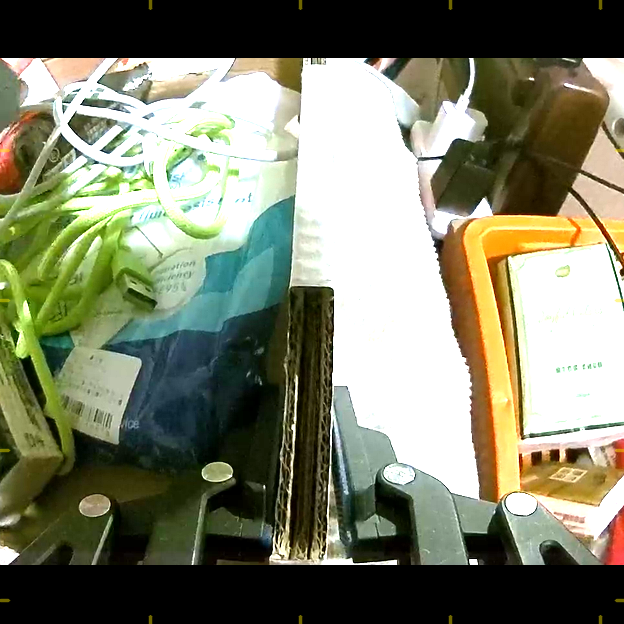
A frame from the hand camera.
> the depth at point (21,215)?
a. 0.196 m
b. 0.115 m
b
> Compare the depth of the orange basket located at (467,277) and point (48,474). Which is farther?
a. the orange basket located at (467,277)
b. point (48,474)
a
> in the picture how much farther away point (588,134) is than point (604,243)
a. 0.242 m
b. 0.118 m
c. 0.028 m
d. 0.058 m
d
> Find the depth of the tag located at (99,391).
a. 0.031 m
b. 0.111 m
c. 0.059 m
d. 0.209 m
b
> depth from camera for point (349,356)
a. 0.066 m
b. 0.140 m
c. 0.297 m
b
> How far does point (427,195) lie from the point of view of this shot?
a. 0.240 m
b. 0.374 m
b
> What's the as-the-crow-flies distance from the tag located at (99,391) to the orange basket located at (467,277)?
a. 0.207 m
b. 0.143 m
a
